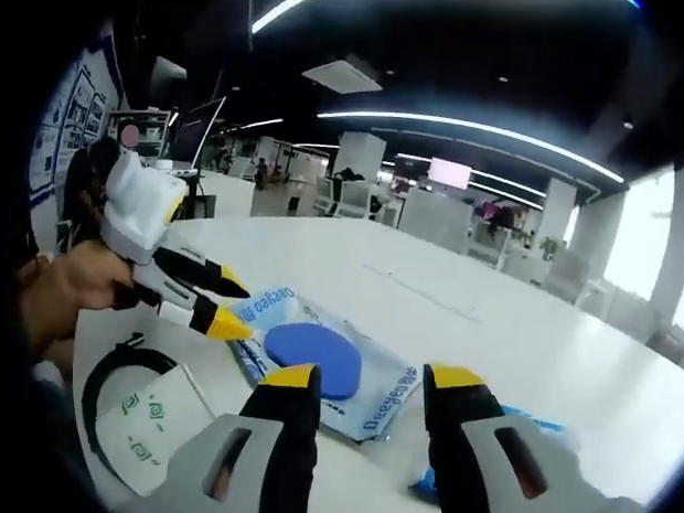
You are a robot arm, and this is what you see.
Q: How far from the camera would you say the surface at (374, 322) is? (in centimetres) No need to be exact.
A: ~32 cm
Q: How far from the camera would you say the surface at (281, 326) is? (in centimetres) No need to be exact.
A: ~25 cm
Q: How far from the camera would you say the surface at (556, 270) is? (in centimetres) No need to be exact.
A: ~159 cm
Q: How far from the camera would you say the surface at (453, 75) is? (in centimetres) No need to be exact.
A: ~214 cm
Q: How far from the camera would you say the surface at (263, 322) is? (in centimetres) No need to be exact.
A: ~25 cm
